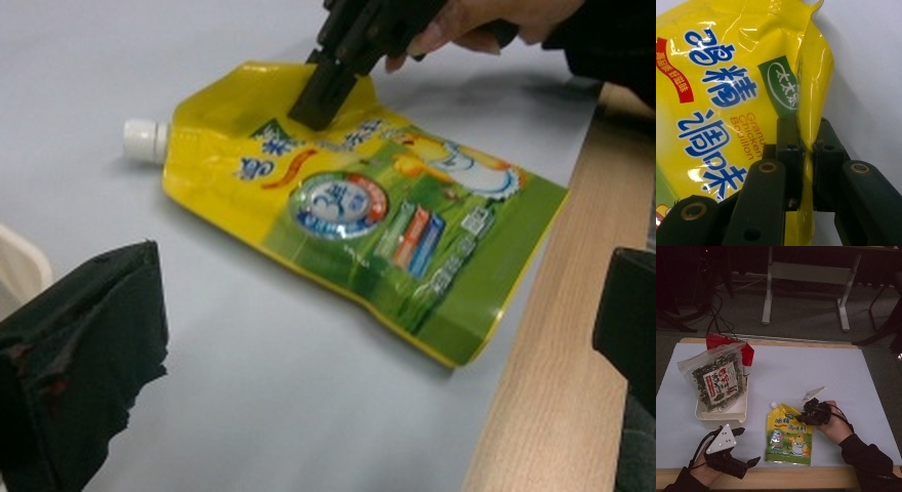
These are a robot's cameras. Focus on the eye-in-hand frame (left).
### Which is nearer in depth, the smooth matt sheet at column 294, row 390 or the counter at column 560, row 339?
Looks like the smooth matt sheet.

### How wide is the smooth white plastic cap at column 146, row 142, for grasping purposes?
About 2.1 cm, judging by the image.

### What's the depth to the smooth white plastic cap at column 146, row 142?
It's 22.1 cm away.

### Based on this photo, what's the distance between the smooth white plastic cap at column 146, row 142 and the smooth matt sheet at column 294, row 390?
I get 14.6 cm.

